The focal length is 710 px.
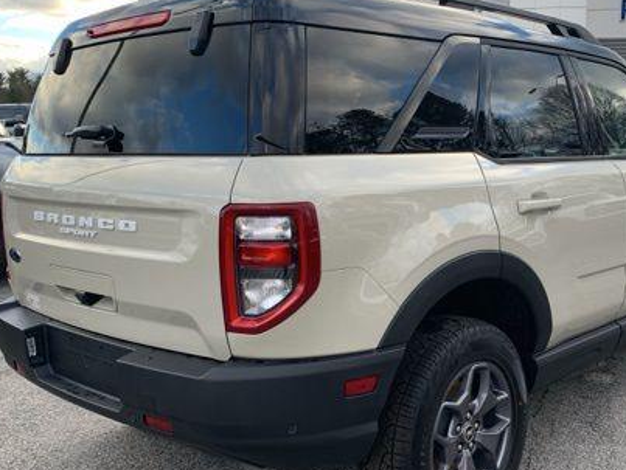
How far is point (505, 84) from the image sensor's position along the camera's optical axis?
2.89 m

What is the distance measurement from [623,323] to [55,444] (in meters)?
2.88

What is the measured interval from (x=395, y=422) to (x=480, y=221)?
30.9 inches

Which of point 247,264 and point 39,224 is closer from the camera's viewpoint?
point 247,264

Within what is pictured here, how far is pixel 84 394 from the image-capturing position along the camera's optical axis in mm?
2621

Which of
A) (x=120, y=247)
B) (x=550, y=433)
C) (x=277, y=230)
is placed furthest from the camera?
(x=550, y=433)

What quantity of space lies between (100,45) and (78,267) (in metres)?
0.88

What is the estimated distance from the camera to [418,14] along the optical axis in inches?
104

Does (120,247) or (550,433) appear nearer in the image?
(120,247)

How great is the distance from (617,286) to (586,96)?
923 millimetres

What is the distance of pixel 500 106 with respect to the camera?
286 centimetres

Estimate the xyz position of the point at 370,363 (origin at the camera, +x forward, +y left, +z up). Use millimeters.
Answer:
(2206, -181, -403)

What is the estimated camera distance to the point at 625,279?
3332 millimetres

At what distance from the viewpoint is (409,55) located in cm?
254

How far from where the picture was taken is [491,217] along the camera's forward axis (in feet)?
8.51

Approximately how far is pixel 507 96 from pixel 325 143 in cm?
103

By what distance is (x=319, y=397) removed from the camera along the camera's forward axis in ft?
7.04

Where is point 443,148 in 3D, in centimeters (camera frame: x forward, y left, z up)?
(257, -48, 32)

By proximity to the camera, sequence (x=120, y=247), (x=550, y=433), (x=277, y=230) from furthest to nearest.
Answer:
(x=550, y=433), (x=120, y=247), (x=277, y=230)

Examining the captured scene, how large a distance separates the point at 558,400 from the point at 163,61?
274 centimetres

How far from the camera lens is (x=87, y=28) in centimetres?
297

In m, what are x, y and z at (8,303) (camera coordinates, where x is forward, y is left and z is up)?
(3.21, 1.32, -0.30)

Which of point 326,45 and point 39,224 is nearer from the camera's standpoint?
point 326,45
